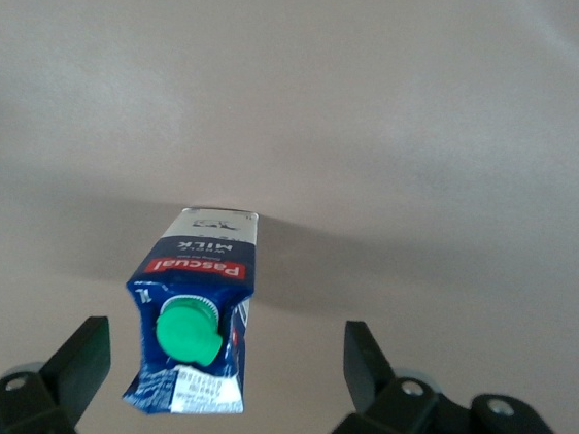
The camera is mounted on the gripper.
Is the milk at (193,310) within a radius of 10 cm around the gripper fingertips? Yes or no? yes
